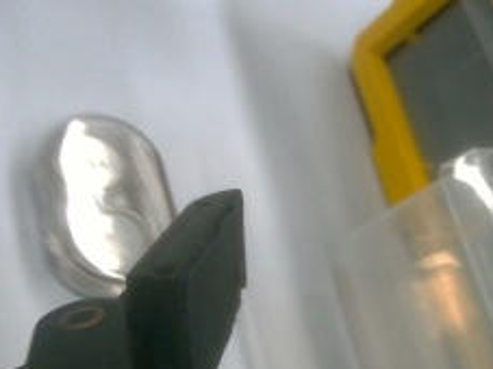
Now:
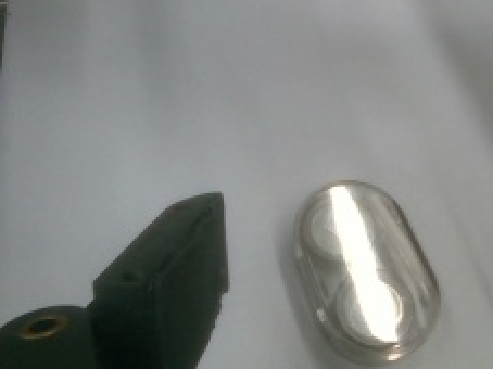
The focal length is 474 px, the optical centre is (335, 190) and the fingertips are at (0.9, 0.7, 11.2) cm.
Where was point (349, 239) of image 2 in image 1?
[100, 173]
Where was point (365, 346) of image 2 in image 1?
[96, 276]
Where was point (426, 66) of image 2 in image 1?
[211, 42]
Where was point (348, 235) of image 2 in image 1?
[100, 170]
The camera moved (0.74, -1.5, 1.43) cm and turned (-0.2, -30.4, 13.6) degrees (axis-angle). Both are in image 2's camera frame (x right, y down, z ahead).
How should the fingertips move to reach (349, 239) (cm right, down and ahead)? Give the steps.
In image 1: (100, 173)
Lens distortion: small
Corrected for the turn = (100, 173) rotated by (0.2, 30.4, -13.6) degrees = (368, 195)
Disparity in y = 195 - 239 = -44 px
Pixels from centre = 195 - 190 = 5 px
Depth = (focal length * move down - pixels from centre * move ahead) / disparity = (474 * (-1.5) - 5 * 1.43) / (-44) = (-711 - 7.15) / (-44) = -718.15 / (-44) = 16.3 cm
Right of the camera = (x - centre x) * depth / focal length = (349 - 335) * 16.3 / 474 = 0.5 cm
Down from the camera = (y - centre y) * depth / focal length = (239 - 190) * 16.3 / 474 = 1.7 cm
From the fingertips = (right, down, depth) - fingertips = (0.5, 1.7, 16.3) - (0.9, 0.7, 11.2) = (-0.4, 1.0, 5.1) cm
Would closing now pinch that exact spot? no
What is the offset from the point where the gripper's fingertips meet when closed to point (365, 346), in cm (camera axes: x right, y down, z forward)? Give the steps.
In image 1: (96, 276)
Lens distortion: small
Corrected for the turn = (96, 276) rotated by (0.2, 30.4, -13.6) degrees = (387, 286)
Disparity in y = 286 - 346 = -60 px
Pixels from centre = 286 - 190 = 96 px
Depth = (focal length * move down - pixels from centre * move ahead) / disparity = (474 * (-1.5) - 96 * 1.43) / (-60) = (-711 - 137.28) / (-60) = -848.28 / (-60) = 14.1 cm
Right of the camera = (x - centre x) * depth / focal length = (365 - 335) * 14.1 / 474 = 0.9 cm
Down from the camera = (y - centre y) * depth / focal length = (346 - 190) * 14.1 / 474 = 4.6 cm
From the fingertips = (right, down, depth) - fingertips = (0.9, 4.6, 14.1) - (0.9, 0.7, 11.2) = (0.0, 3.9, 2.9) cm
Would closing now pinch that exact spot? no
